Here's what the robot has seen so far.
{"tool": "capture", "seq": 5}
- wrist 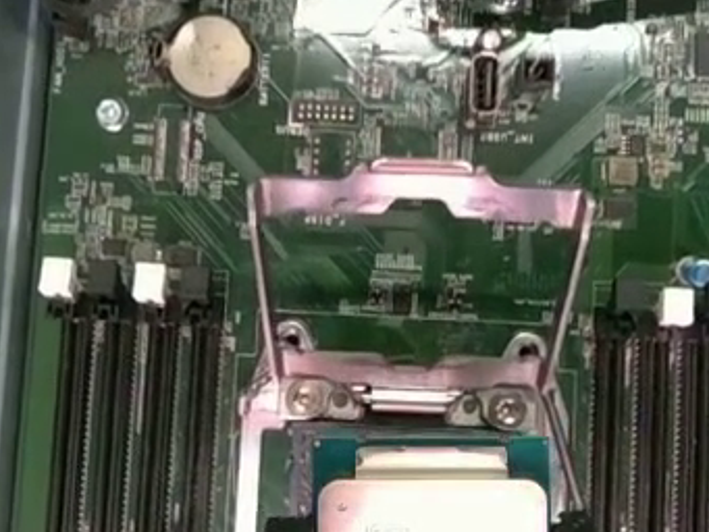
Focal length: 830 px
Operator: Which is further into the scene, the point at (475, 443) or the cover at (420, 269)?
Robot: the cover at (420, 269)
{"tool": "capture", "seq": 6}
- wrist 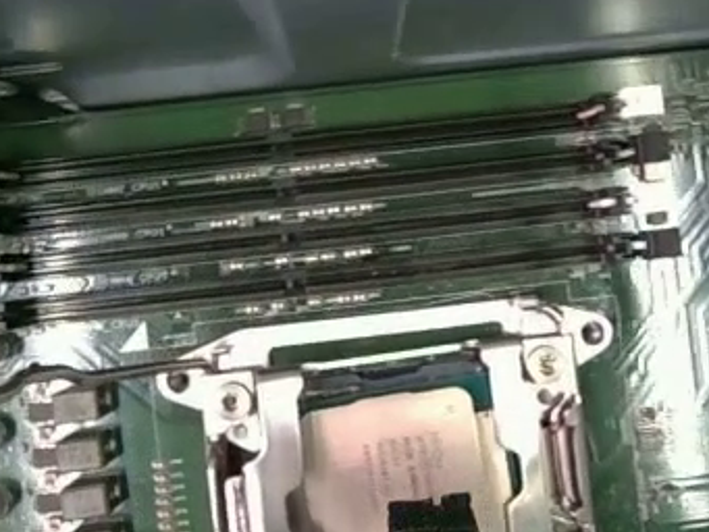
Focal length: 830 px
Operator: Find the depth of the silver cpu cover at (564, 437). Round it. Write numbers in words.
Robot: eighteen centimetres
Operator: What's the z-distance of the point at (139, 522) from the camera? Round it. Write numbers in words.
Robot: nineteen centimetres
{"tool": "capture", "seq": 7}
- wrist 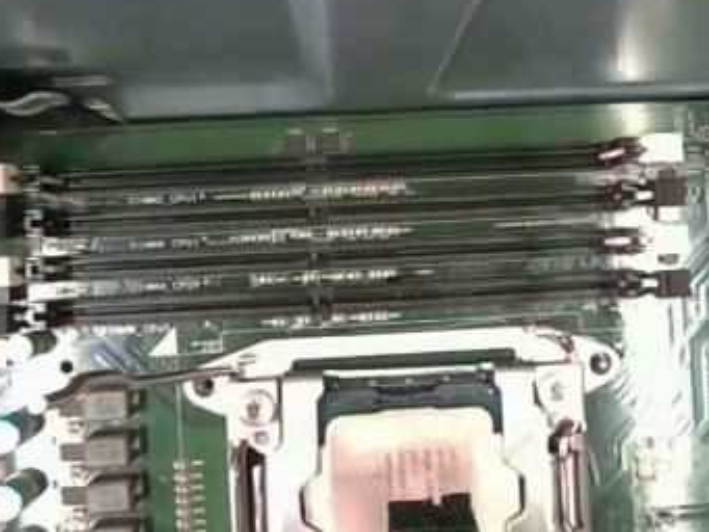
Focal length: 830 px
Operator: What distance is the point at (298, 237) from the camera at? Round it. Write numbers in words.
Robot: twenty centimetres
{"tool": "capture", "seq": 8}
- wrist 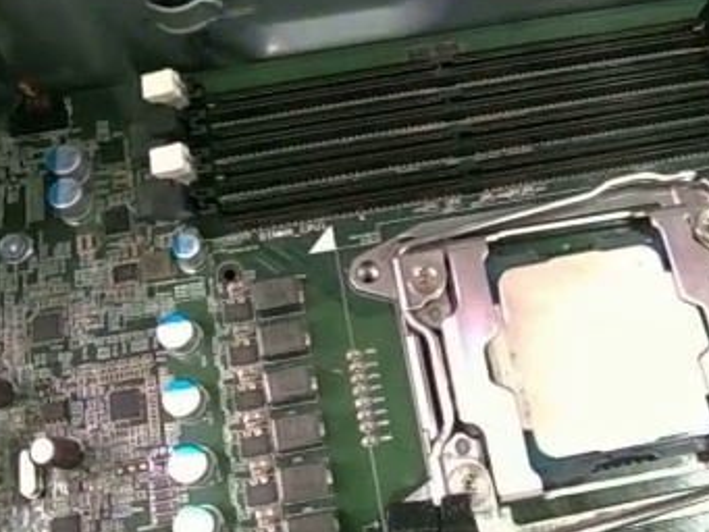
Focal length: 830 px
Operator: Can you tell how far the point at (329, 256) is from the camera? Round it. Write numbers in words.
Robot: twenty centimetres
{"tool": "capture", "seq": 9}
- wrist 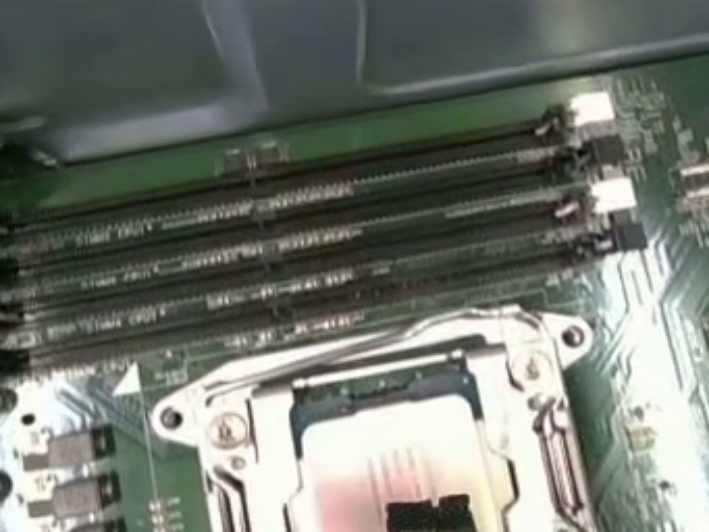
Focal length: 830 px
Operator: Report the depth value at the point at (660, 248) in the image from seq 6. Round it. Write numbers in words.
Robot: eighteen centimetres
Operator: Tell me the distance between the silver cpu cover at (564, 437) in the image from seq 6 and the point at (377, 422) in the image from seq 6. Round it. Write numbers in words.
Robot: four centimetres
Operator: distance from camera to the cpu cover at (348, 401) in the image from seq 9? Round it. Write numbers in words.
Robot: nineteen centimetres
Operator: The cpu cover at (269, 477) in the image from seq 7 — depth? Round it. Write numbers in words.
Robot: nineteen centimetres
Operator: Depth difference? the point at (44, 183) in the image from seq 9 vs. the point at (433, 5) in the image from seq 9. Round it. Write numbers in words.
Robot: five centimetres
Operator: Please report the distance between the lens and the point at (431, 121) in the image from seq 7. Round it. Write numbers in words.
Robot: nineteen centimetres
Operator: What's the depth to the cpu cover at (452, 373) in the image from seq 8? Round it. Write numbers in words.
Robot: eighteen centimetres
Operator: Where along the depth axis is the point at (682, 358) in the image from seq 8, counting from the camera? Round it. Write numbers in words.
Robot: eighteen centimetres
